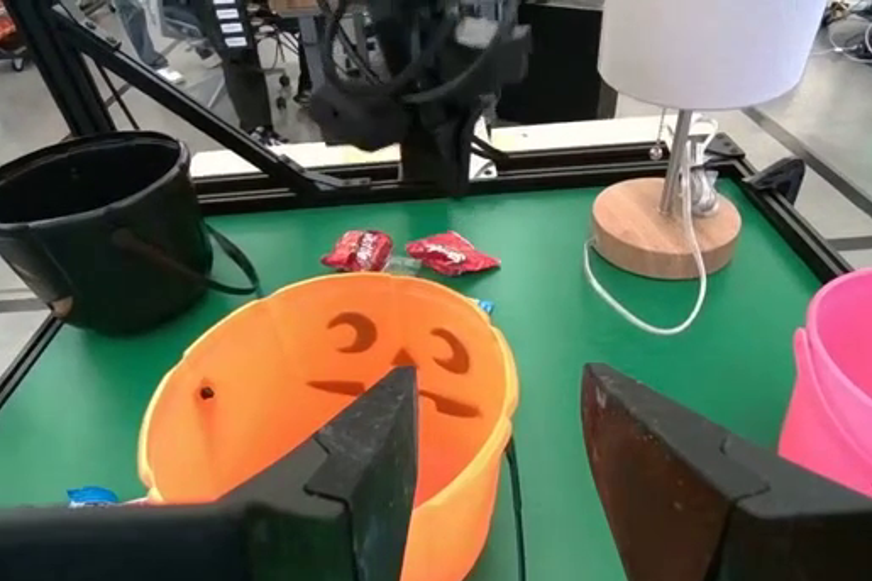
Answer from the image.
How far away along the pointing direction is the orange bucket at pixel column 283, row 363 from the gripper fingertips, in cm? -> Roughly 21.3cm
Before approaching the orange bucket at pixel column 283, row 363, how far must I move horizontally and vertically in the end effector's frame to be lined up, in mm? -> Left 112mm and down 101mm
